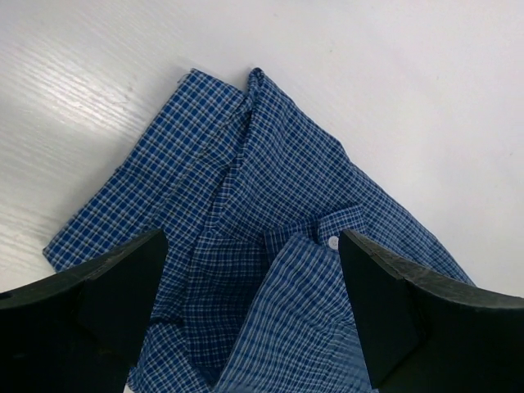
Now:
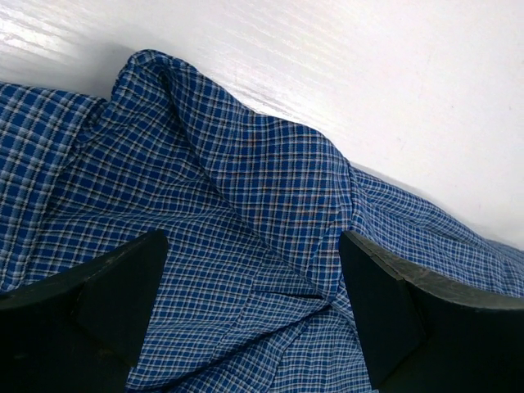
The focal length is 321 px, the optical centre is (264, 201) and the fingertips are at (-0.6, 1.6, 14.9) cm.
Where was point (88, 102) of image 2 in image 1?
[239, 99]
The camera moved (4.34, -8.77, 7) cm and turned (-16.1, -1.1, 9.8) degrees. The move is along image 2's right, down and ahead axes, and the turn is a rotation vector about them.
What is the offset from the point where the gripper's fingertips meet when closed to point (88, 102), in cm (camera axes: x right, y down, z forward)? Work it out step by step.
Match in image 1: (239, 99)
Lens distortion: small
Without the rotation = (239, 99) rotated by (16.1, 1.1, -9.8) degrees = (214, -6)
Disparity in x = 214 - 88 = 126 px
Pixels from centre = 214 - 264 = -50 px
Depth = (focal length × move right - pixels from centre × move ahead) / disparity = (321 × 4.34 - (-50) × 7) / 126 = (1393.14 - (-350)) / 126 = 1743.14 / 126 = 13.8 cm
Right of the camera = (x - centre x) × depth / focal length = (88 - 264) × 13.8 / 321 = -7.6 cm
Down from the camera = (y - centre y) × depth / focal length = (102 - 201) × 13.8 / 321 = -4.3 cm
From the fingertips = (right, down, depth) - fingertips = (-7.6, -4.3, 13.8) - (-0.6, 1.6, 14.9) = (-7.0, -5.9, -1.1) cm
Between the fingers? no
